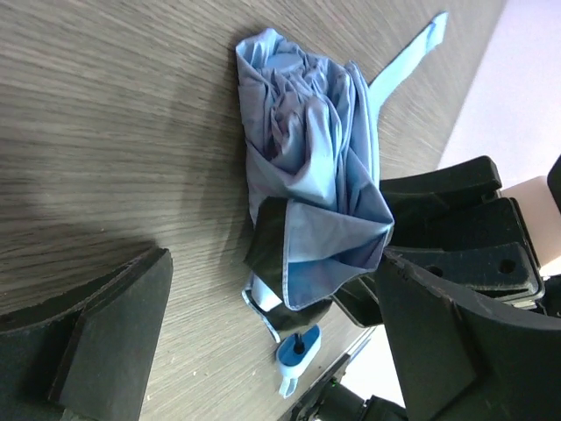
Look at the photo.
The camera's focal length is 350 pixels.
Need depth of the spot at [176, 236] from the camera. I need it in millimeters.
About 157 mm.
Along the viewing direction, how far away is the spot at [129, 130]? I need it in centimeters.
Estimated at 11.8 cm.
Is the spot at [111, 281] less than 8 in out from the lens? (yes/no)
yes
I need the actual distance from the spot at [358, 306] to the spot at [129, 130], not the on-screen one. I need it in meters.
~0.166 m
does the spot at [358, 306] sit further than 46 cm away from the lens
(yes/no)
no
